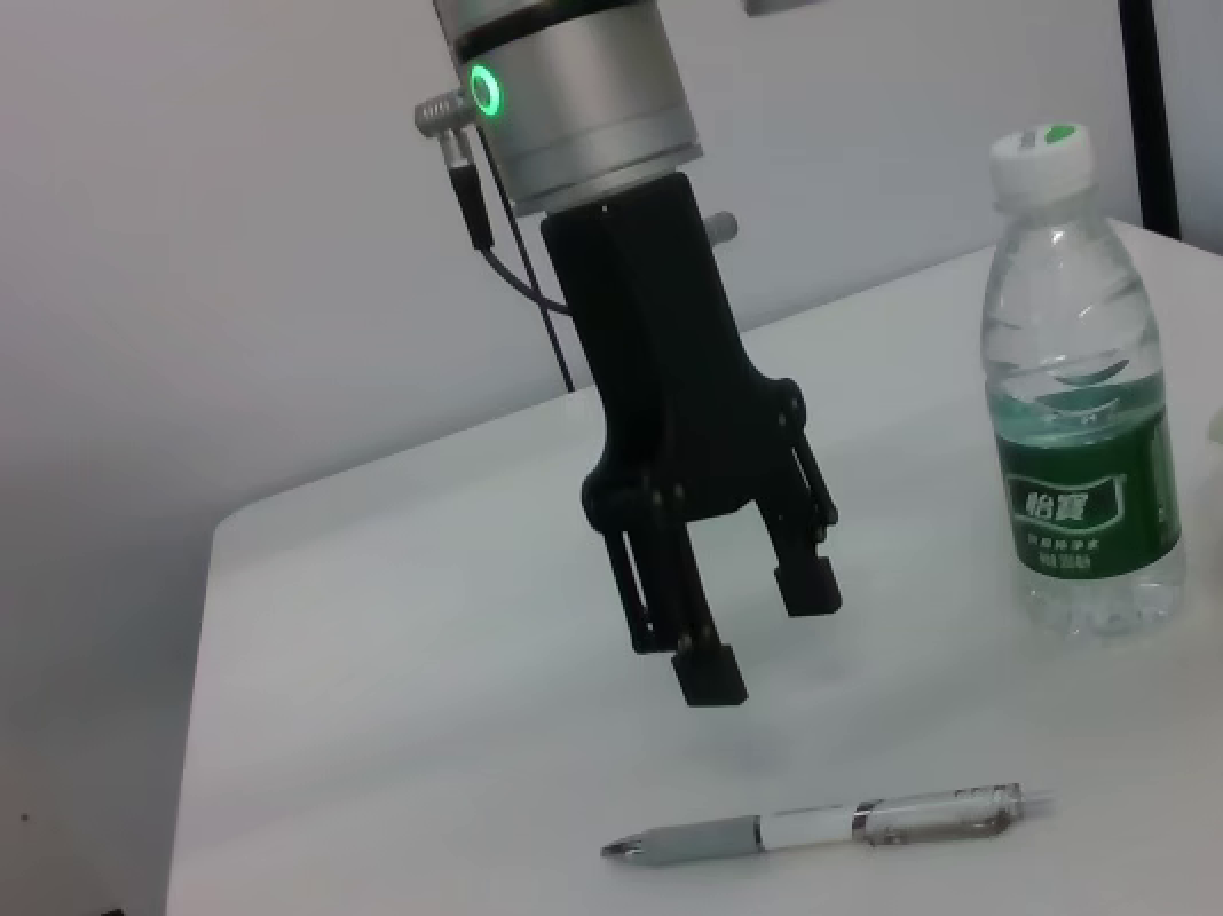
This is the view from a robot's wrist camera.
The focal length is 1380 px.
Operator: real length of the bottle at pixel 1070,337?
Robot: 17.8cm
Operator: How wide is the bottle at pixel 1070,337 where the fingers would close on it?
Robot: 5.5cm
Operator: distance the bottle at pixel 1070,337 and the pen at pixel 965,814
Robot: 15.6cm
